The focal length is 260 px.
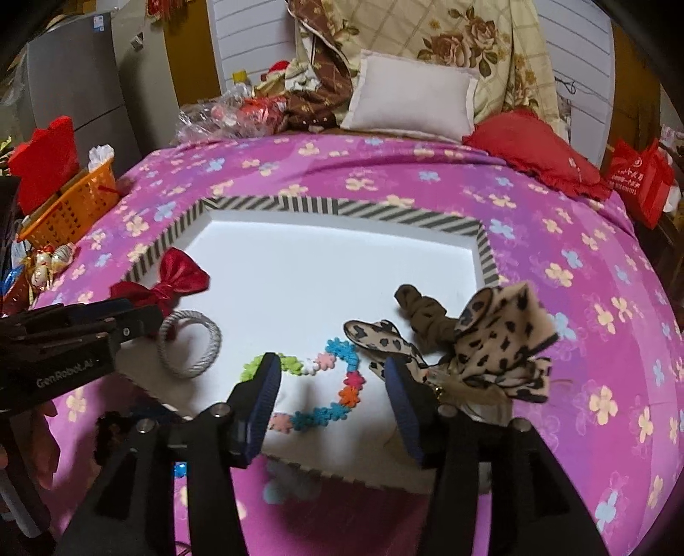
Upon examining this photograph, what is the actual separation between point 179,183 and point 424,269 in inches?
20.18

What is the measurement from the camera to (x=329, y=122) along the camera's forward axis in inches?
28.23

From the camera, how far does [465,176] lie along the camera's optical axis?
0.370 meters

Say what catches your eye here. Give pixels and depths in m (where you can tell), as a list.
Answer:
- brown scrunchie (423, 312): 0.154 m
- white tray (274, 205): 0.274 m
- bed (556, 222)
- leopard bow (500, 351): 0.096 m
- beaded flower chain (338, 385)

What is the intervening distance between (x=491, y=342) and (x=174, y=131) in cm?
175.4

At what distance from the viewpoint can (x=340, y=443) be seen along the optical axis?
137 mm

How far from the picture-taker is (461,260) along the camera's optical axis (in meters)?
0.230

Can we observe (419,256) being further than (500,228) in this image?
No

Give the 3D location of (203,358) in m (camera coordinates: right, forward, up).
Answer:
(-0.095, 0.175, -0.050)

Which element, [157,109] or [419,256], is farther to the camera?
[157,109]

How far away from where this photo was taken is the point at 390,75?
0.620 metres

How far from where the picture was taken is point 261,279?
9.18 inches

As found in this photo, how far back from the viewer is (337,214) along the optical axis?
26.1 cm

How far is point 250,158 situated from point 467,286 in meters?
0.495

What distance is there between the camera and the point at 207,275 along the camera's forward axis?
0.237 m

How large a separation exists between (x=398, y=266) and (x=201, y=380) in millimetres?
189

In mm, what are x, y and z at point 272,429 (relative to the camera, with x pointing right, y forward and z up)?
(-36, 145, -86)

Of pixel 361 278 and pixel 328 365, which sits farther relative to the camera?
pixel 361 278
